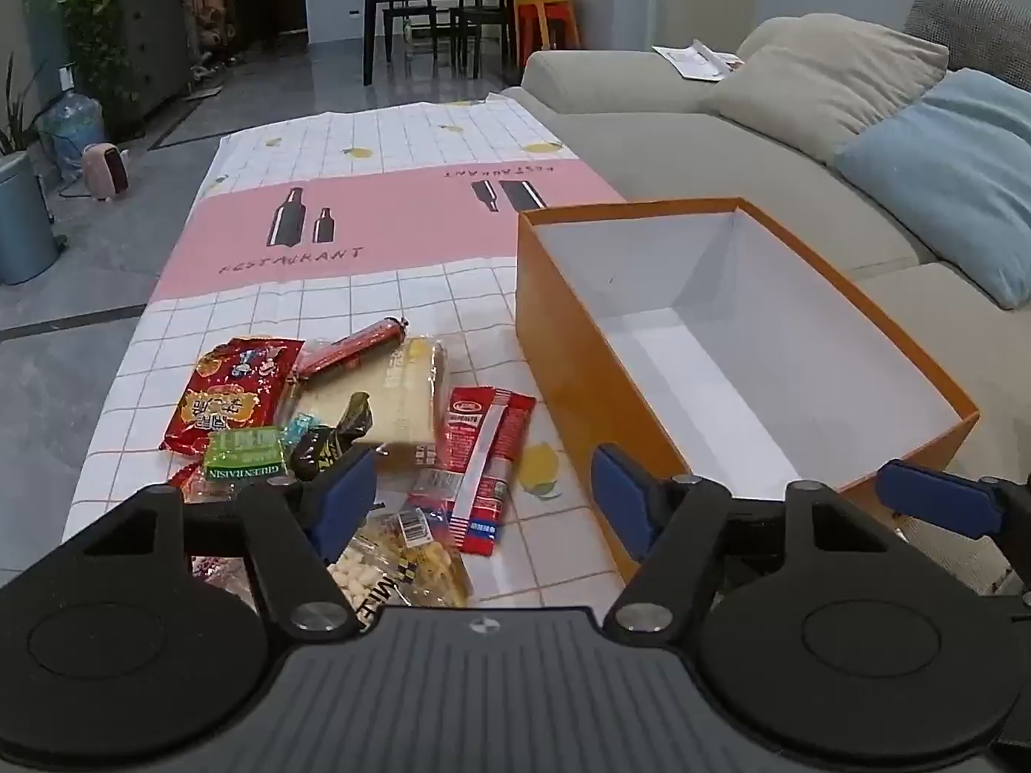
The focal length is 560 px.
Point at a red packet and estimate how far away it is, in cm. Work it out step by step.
Pixel: (461, 496)
Edge pixels: (437, 457), (511, 478)
Apparent size = √((511 − 437)² + (478 − 457)²) = 77 px
True size ≈ 4.9 cm
Depth = focal length × true size ÷ apparent size = 560 × 4.9 ÷ 77 = 35.6 cm
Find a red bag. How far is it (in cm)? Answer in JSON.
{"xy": [235, 389], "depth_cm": 37.4}
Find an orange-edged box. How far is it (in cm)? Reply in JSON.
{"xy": [692, 335], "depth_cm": 46.2}
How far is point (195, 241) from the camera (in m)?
0.62
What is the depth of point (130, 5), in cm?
222.0
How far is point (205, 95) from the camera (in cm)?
324.7
